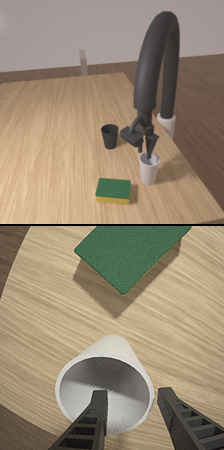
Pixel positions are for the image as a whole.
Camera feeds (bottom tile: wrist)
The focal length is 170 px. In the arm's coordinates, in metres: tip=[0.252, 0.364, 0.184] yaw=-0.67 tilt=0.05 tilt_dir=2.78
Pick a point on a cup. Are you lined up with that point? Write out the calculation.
Cup: pixel (110, 377)
Where the gripper would land: (128, 351)
Gap right in the image ≈ -0.020 m
Gap up in the image ≈ -0.025 m
Image right, in the arm's axes = (cos(yaw), sin(yaw)) = (cos(-0.67), sin(-0.67)) = (0.784, -0.621)
Image up, in the arm's axes = (-sin(yaw), cos(yaw)) = (0.621, 0.784)
Move = gap right · image right + gap up · image up = -0.020 · (0.784, -0.621) + (-0.025) · (0.621, 0.784) = (-0.031, -0.007) m
Goal = tip + move = (0.252, 0.364) + (-0.031, -0.007) = (0.221, 0.357) m
Distance to move = √((-0.031)² + (-0.007)²) = 0.032 m
Lined up (within 0.02 m)? 0.032 ≥ 0.02, so no
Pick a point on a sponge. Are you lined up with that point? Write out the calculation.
Sponge: pixel (132, 240)
Where the gripper would land: (128, 351)
Gap right in the image ≈ 0.004 m
Gap up in the image ≈ 0.116 m
Image right, in the arm's axes = (cos(yaw), sin(yaw)) = (cos(-0.67), sin(-0.67)) = (0.784, -0.621)
Image up, in the arm's axes = (-sin(yaw), cos(yaw)) = (0.621, 0.784)
Move = gap right · image right + gap up · image up = 0.004 · (0.784, -0.621) + 0.116 · (0.621, 0.784) = (0.075, 0.088) m
Goal = tip + move = (0.252, 0.364) + (0.075, 0.088) = (0.327, 0.452) m
Distance to move = √(0.075² + 0.088²) = 0.116 m
Lined up (within 0.02 m)? 0.116 ≥ 0.02, so no
